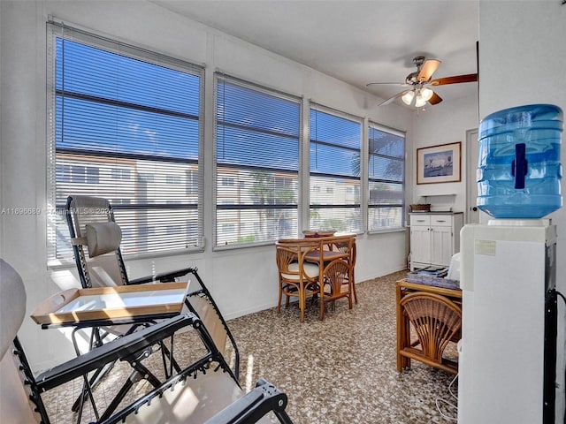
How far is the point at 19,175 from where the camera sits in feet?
6.57

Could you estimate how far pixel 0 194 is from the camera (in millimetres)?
1944

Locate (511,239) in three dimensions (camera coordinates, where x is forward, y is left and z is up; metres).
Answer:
(1.05, -0.83, -0.10)

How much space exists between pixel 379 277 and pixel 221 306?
288cm

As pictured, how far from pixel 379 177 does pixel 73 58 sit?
431 cm

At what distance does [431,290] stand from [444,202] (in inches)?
166

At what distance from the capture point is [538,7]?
1.48m

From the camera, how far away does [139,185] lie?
2518 millimetres

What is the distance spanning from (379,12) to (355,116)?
181cm

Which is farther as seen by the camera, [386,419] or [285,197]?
[285,197]

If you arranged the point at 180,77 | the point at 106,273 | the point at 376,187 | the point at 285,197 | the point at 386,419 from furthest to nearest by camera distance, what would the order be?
the point at 376,187 > the point at 285,197 > the point at 180,77 > the point at 106,273 > the point at 386,419

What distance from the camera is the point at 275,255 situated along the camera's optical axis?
137 inches

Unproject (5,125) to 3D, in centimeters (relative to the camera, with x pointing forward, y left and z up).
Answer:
(196, 188, 58)

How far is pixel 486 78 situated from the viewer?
5.33ft

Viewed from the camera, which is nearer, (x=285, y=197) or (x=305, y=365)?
(x=305, y=365)

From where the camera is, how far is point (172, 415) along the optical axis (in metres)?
0.97

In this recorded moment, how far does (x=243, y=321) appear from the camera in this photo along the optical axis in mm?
2992

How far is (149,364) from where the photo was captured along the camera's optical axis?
2148mm

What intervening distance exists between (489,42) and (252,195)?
2367 millimetres

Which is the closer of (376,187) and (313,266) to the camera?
(313,266)

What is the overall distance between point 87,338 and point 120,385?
60 centimetres

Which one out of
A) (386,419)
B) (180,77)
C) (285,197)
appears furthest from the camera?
(285,197)

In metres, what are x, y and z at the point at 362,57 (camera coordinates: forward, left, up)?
(3.58, -0.98, 1.91)
